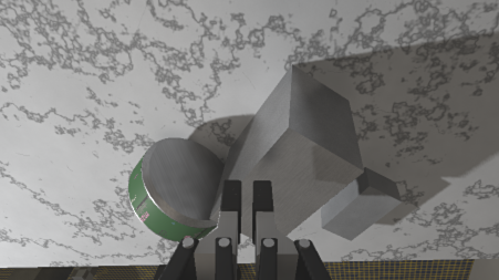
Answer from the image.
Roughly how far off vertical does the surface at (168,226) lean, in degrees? 89
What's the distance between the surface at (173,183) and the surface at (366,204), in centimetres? 16.7
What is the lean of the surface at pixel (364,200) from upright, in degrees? 89
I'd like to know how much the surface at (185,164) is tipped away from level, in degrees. 90
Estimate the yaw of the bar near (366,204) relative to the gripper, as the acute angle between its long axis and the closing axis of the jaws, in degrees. 64
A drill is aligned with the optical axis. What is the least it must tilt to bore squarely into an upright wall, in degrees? 52
